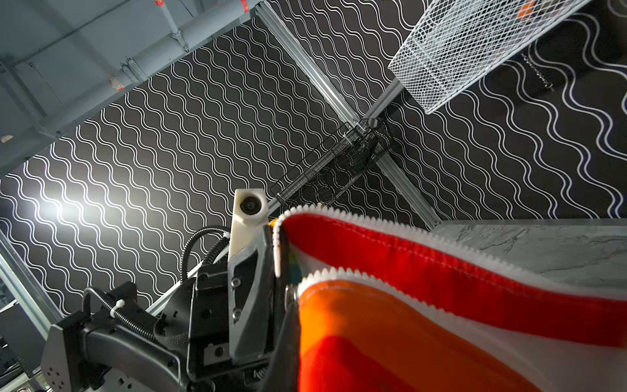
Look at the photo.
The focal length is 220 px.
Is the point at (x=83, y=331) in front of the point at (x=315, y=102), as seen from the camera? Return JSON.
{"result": true}
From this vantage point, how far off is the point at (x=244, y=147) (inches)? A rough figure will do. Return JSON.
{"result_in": 28}
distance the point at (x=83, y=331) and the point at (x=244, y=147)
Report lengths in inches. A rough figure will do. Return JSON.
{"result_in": 22}
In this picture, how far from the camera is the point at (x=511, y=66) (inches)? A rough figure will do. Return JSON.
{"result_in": 14}
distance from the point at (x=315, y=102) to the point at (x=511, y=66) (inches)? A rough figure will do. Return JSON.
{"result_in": 21}
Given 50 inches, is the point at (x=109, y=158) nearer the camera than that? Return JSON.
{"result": true}
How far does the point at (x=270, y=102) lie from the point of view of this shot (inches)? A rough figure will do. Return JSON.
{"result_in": 30}
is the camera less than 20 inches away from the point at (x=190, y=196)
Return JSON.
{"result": false}
